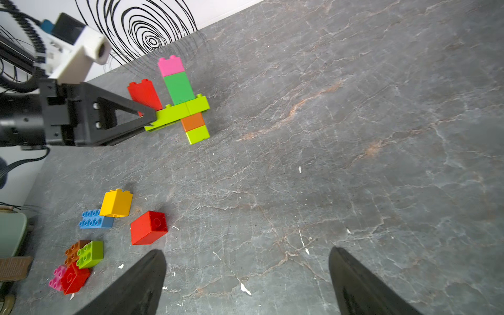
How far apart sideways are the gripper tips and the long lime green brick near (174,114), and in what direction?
10.7cm left
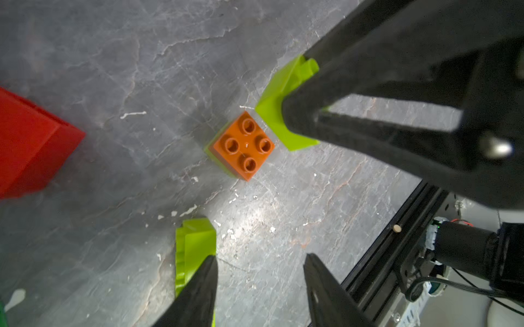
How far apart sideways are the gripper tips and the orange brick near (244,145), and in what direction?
1.0cm left
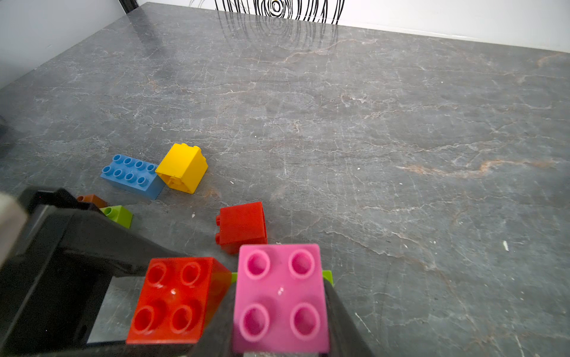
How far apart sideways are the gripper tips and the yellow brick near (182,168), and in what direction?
10.3cm left
